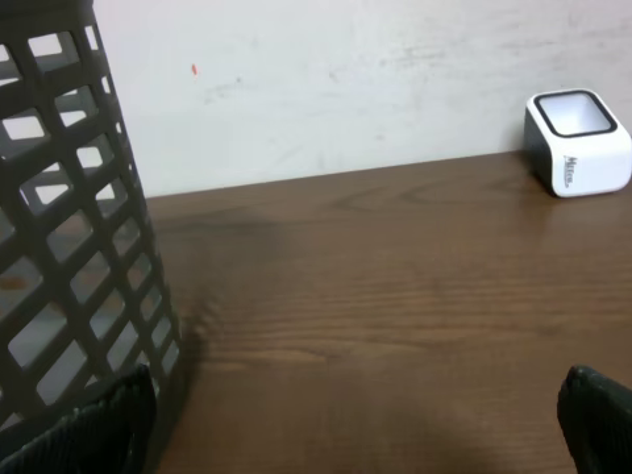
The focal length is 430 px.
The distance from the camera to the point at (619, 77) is 0.53 m.
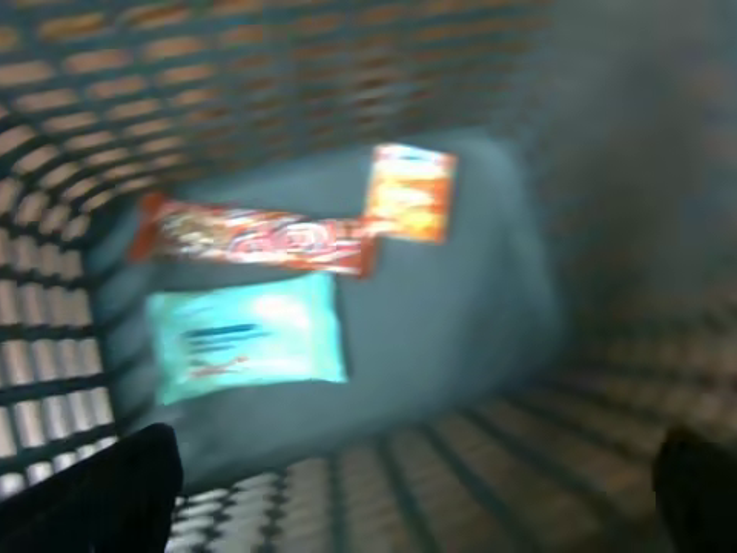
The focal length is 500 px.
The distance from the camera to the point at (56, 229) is 0.36 m.
